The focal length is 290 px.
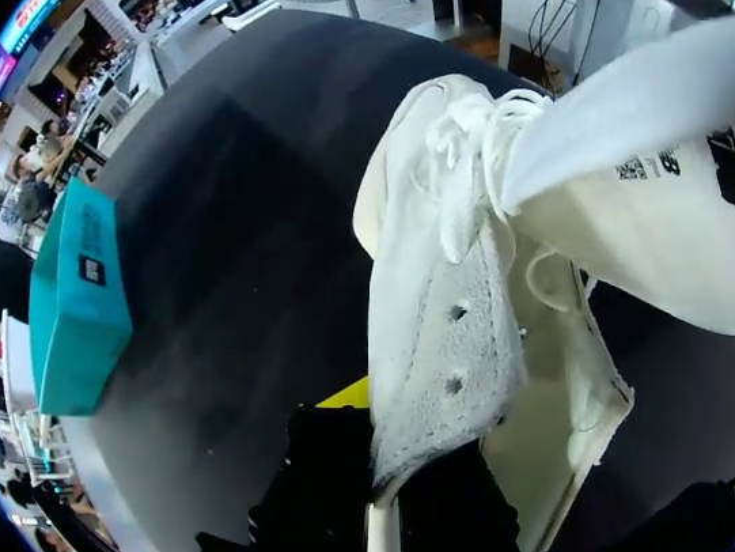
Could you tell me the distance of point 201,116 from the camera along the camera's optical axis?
422mm

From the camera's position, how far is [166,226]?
35.5 centimetres

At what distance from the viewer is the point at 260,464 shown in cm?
23.4

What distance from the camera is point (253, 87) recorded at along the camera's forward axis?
40.1 cm

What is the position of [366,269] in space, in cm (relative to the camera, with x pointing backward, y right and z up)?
(-26.1, -0.1, 0.5)

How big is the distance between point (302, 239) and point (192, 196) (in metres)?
0.219

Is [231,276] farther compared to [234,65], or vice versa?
[234,65]

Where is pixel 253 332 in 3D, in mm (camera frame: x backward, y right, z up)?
(-272, -116, -57)

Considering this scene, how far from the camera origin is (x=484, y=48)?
1.266m

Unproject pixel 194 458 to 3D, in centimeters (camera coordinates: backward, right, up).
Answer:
(-25.1, -21.4, -22.3)

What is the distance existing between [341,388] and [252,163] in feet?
0.964

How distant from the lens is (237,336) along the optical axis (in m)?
0.276

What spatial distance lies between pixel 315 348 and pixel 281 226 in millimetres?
134

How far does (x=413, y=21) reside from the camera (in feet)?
4.696

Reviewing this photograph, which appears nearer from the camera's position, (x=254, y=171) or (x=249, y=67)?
(x=254, y=171)

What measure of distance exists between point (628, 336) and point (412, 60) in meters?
0.439

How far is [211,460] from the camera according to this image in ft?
0.808

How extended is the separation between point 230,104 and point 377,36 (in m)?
0.284

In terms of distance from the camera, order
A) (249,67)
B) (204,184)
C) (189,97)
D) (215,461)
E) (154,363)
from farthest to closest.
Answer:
(189,97)
(249,67)
(204,184)
(154,363)
(215,461)

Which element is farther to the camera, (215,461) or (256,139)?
(256,139)

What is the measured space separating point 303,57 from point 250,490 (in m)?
0.637

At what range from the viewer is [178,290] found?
1.032ft

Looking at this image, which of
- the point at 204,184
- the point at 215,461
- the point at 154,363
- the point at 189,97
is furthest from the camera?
the point at 189,97
